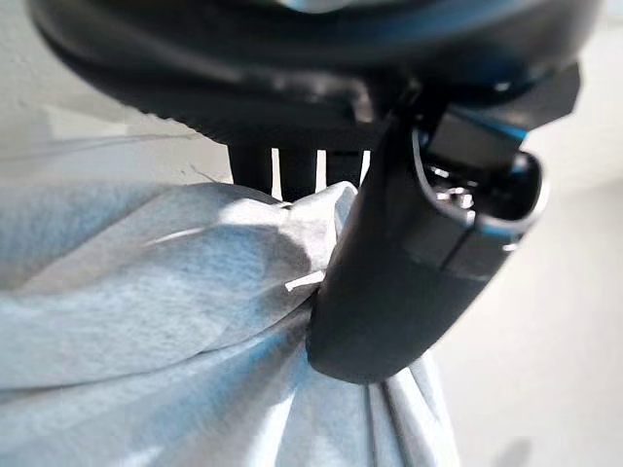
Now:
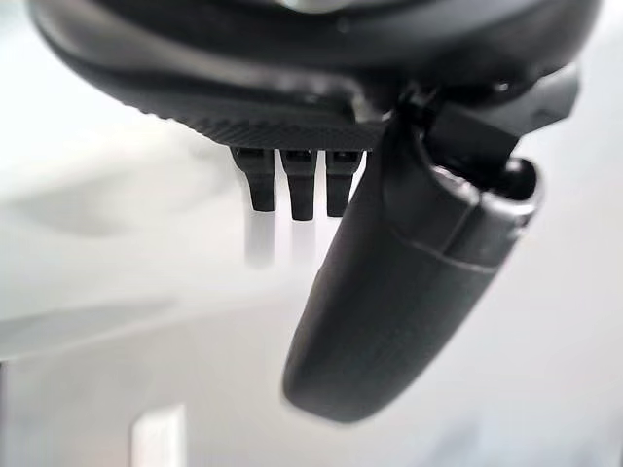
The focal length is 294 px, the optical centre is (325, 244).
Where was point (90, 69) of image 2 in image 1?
on the gripper
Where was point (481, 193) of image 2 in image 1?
on the gripper
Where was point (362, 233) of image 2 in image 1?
on the gripper
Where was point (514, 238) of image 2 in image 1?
on the gripper
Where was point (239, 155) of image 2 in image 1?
on the gripper
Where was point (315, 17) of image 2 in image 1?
on the gripper
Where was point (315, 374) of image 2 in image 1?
on the gripper
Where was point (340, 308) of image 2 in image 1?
on the gripper
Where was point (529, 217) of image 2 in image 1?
on the gripper
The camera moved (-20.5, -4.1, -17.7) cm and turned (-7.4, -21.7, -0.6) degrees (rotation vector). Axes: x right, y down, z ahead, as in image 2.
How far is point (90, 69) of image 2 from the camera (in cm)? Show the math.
Same point in image 1: it moves with the camera, so can't triangulate
Depth ~ 4.9 cm
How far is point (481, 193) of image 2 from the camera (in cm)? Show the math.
Same point in image 1: it moves with the camera, so can't triangulate
Depth ~ 4.9 cm
